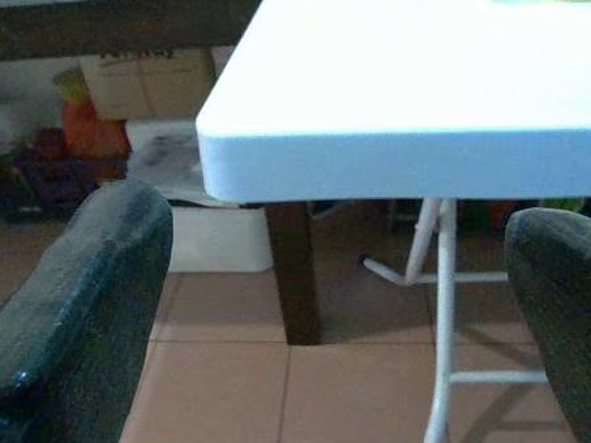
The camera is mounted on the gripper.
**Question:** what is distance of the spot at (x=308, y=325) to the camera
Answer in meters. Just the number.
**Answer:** 1.026

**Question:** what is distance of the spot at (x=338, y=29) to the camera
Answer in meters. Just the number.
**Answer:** 0.377

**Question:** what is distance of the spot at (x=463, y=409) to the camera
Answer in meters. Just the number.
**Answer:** 0.917

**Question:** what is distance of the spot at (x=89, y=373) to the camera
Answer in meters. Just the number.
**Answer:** 0.067

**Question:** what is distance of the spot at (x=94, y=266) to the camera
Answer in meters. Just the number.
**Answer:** 0.071

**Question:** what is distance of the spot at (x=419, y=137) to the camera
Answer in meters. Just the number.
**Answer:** 0.251

